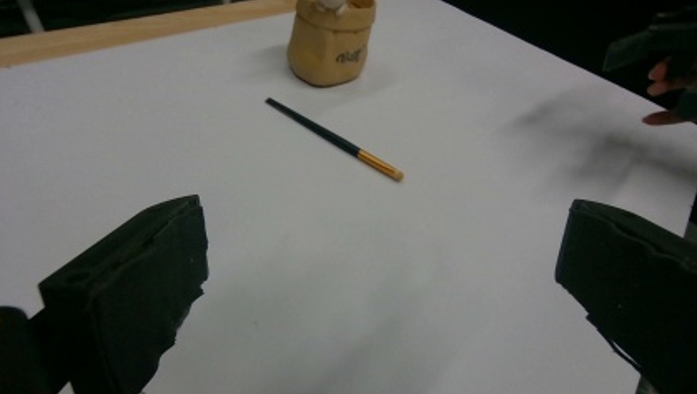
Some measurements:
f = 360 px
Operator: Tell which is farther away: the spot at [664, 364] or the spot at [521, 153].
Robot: The spot at [521, 153]
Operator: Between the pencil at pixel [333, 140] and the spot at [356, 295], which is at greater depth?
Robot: The pencil at pixel [333, 140]
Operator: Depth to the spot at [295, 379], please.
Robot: 18.5 centimetres
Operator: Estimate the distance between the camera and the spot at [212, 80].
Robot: 35.2 centimetres
